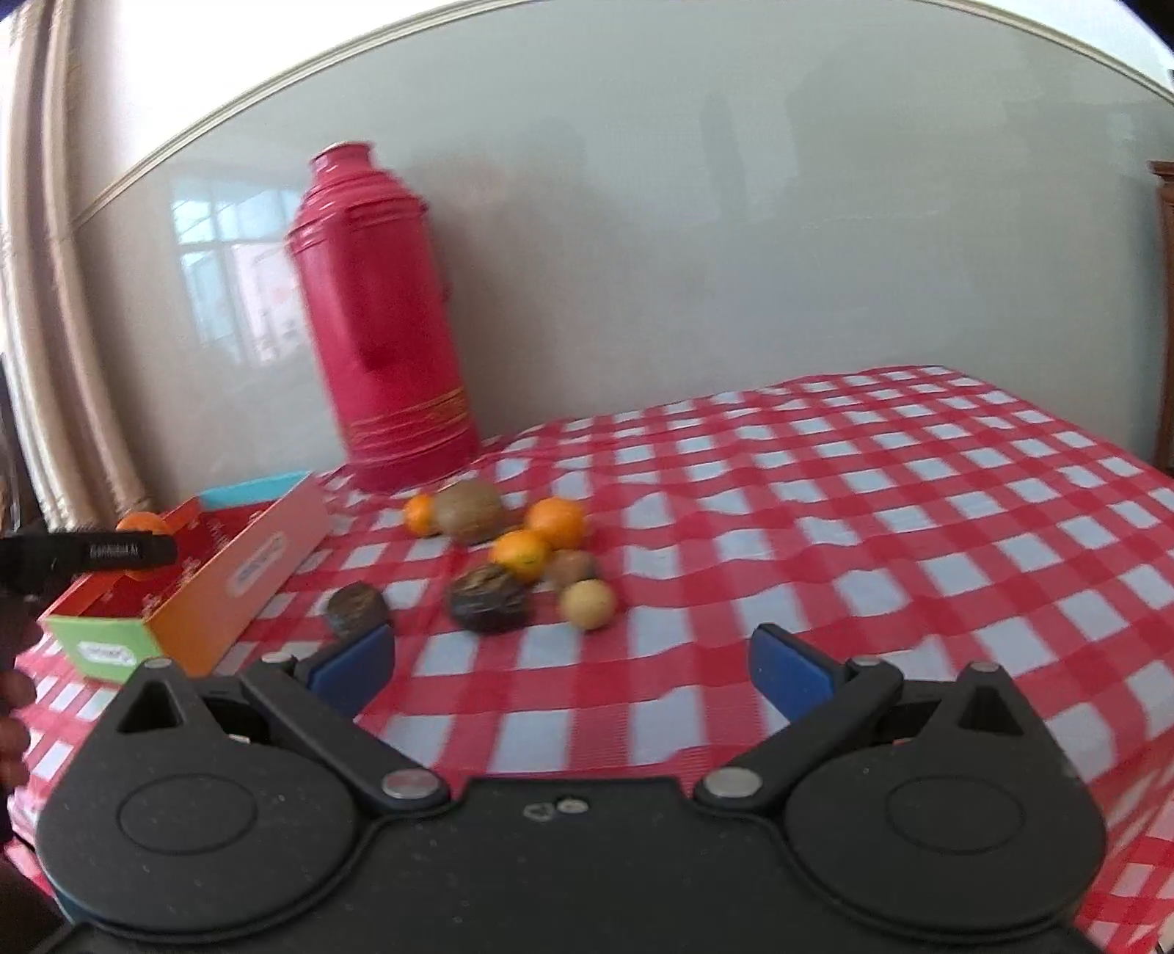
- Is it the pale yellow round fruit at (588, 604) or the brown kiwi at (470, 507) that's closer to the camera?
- The pale yellow round fruit
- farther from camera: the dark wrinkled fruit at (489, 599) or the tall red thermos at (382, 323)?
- The tall red thermos
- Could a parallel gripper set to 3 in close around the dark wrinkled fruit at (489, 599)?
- Yes
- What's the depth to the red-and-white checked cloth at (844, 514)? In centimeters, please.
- About 32.1 cm
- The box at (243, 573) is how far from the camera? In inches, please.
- About 13.4 in
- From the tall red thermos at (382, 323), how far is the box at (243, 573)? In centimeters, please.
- About 26.1 cm
